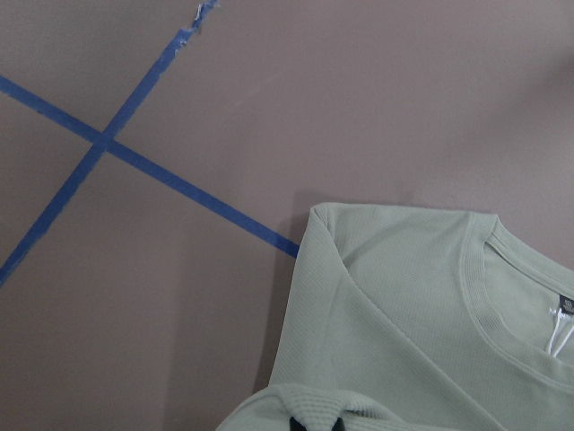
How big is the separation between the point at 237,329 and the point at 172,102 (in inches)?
6.92

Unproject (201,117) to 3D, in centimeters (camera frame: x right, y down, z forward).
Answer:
(-6.6, -7.7, 32.0)

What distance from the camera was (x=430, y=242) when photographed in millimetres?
338

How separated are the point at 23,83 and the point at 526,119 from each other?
1.393ft

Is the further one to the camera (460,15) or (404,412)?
(460,15)

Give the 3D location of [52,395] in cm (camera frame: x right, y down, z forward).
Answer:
(-14.5, 10.9, 25.6)

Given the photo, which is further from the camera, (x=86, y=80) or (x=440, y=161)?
(x=440, y=161)

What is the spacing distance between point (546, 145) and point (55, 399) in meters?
0.449

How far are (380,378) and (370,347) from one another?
2.2cm

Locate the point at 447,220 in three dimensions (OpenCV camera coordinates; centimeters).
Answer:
(13.2, 0.2, 34.6)

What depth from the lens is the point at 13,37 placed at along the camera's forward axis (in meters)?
0.302

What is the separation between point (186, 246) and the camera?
0.296 m

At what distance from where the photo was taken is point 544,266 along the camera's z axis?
14.15 inches

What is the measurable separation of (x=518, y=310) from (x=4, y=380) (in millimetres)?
375

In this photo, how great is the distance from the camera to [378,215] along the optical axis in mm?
333

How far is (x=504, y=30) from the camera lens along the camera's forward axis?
41.4 centimetres

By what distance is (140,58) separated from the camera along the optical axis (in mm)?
321

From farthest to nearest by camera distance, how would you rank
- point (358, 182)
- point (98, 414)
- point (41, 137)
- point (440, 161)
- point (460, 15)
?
point (460, 15), point (440, 161), point (358, 182), point (41, 137), point (98, 414)

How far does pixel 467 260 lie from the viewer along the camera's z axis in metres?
0.343

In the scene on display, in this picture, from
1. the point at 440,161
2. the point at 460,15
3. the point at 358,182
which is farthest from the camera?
the point at 460,15

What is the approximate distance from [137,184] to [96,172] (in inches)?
1.13

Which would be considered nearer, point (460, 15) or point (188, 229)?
point (188, 229)

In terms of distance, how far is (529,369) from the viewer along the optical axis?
0.332 metres
